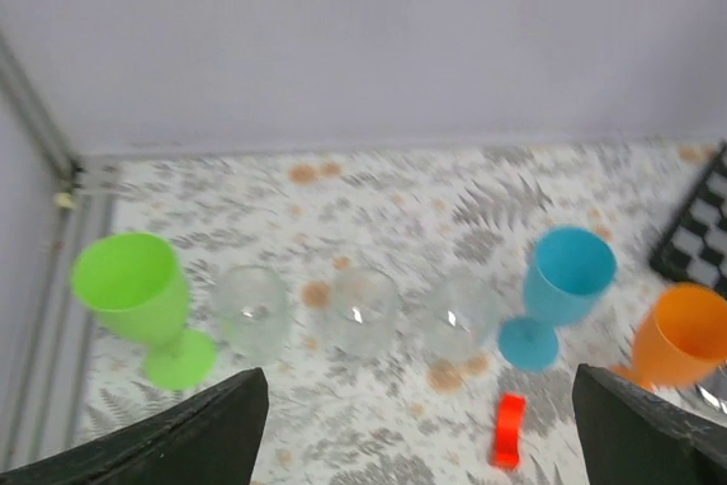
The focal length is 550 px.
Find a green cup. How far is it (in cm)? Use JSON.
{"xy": [128, 282], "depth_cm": 47.7}
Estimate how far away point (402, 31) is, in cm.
67.1
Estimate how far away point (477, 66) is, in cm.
73.2
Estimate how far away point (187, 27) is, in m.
0.620
